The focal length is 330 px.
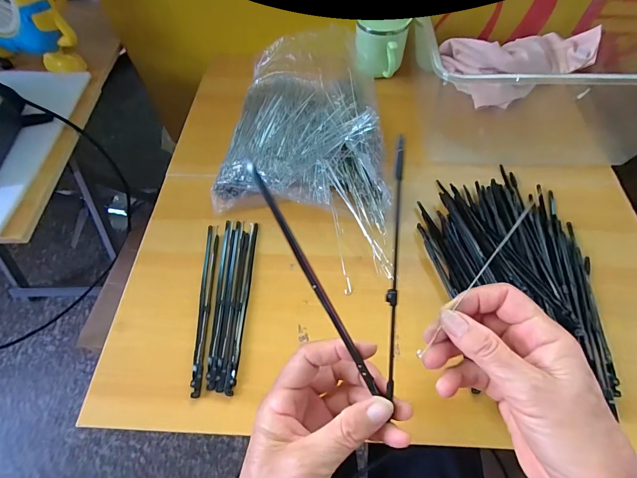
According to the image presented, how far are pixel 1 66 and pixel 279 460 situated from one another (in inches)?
30.14

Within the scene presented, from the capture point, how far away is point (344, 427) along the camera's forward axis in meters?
0.201

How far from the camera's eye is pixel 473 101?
50.3 centimetres

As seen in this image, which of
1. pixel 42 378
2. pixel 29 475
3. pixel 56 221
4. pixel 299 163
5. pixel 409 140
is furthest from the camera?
pixel 56 221

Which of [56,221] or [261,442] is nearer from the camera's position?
[261,442]

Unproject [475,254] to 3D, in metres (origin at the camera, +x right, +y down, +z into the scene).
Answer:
(0.164, 0.016, 0.348)

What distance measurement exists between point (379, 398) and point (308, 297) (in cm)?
16.3

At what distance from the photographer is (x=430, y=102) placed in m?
0.493

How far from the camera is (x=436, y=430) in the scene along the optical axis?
1.033 feet

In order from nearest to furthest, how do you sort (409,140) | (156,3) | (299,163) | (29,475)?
(299,163), (409,140), (156,3), (29,475)

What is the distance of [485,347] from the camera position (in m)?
0.201

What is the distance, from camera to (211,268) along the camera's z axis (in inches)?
14.95

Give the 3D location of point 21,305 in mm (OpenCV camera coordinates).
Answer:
(-807, 179, 907)

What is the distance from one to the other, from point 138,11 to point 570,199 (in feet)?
2.290

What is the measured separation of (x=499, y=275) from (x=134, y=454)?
0.834 meters

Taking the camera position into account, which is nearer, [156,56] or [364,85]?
[364,85]

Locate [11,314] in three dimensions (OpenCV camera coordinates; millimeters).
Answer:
(-826, 204, 899)

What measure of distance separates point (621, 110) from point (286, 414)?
542 mm

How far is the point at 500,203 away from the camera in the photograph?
389 millimetres

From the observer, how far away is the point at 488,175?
1.416 feet

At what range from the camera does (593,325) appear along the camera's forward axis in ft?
1.050

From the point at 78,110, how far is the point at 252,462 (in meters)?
0.575

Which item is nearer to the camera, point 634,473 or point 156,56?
point 634,473
